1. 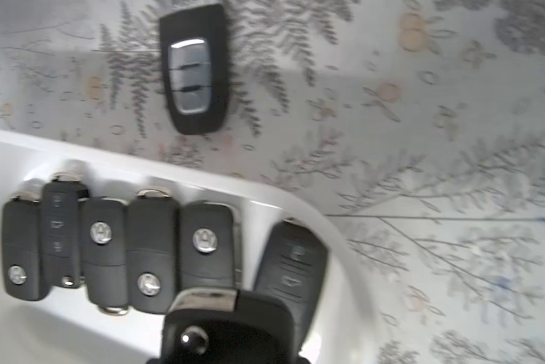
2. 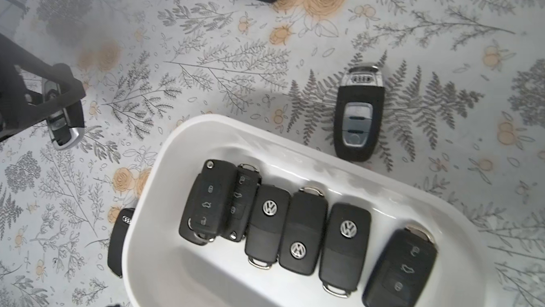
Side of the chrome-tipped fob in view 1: left.
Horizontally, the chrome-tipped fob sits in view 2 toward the right.
